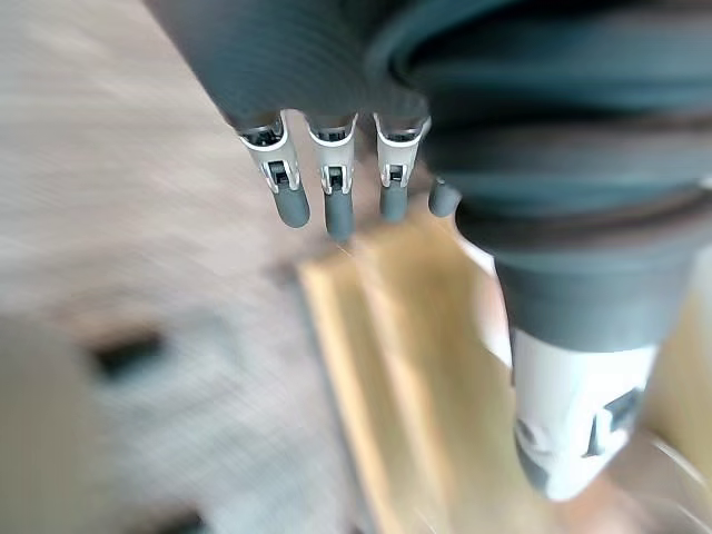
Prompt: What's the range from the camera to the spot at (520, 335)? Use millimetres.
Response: 62

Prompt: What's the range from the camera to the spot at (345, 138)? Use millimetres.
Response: 146

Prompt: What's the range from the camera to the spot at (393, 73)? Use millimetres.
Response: 56

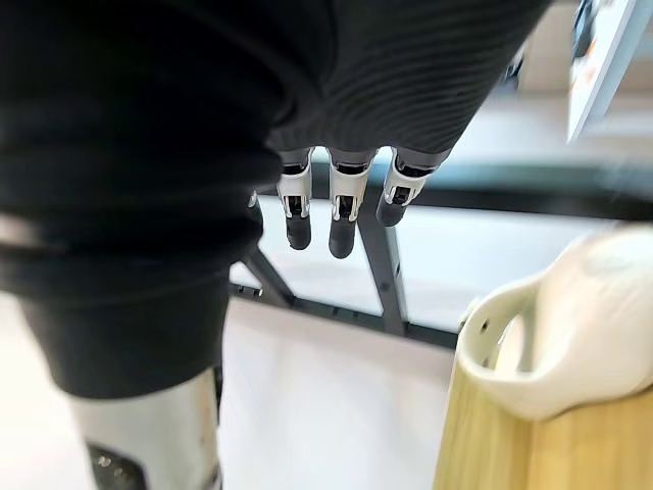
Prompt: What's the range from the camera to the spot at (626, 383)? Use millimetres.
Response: 169

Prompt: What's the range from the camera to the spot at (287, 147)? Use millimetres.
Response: 78

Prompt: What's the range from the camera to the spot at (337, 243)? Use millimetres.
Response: 170

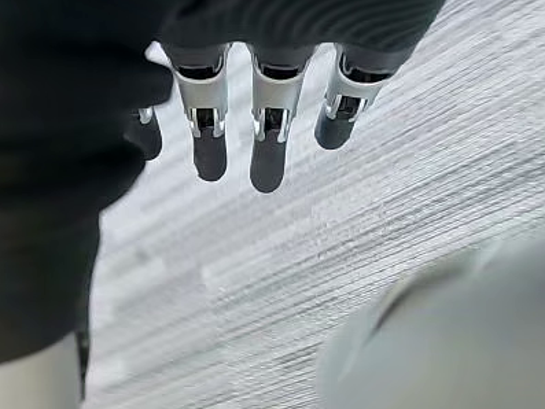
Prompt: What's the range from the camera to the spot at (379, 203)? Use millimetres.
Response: 558

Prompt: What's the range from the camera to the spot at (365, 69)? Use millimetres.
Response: 120

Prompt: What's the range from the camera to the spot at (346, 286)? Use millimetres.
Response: 563

